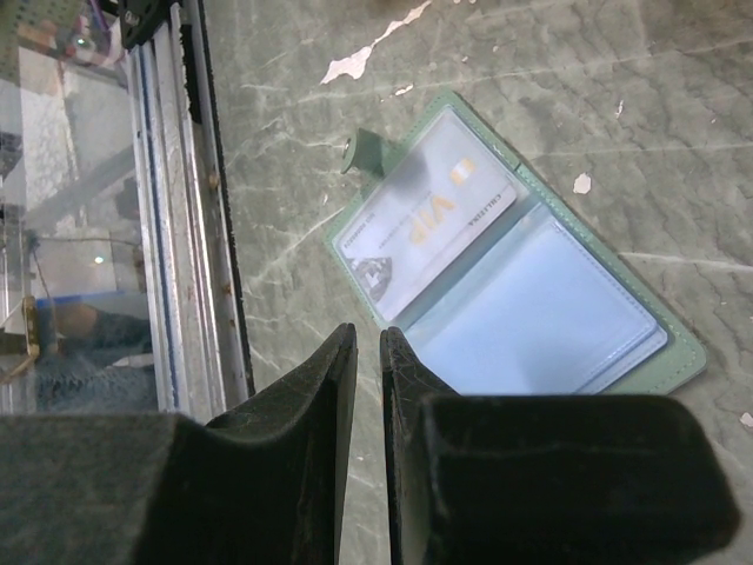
The true length of the silver credit card at (451, 187), not its pixel size, is 91 millimeters.
The camera's distance to the card holder at (537, 320) comes out to 183 millimeters.
